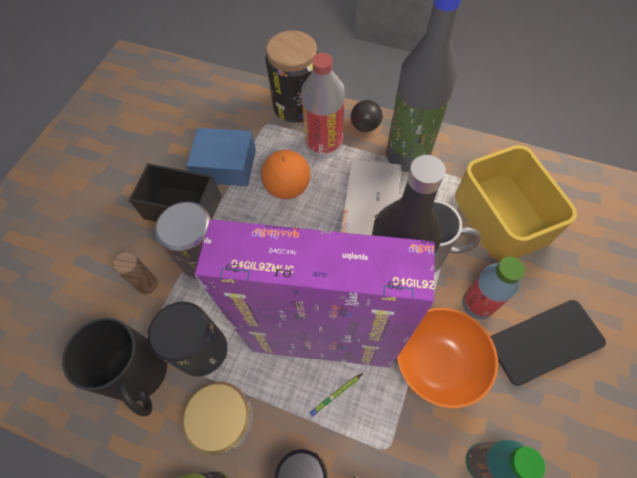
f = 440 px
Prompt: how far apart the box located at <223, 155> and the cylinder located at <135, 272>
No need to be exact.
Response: 0.23 meters

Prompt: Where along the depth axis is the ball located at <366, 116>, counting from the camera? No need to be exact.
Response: 0.74 meters

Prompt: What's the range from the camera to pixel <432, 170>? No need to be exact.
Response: 0.38 meters

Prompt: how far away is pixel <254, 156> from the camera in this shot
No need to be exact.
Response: 0.77 meters

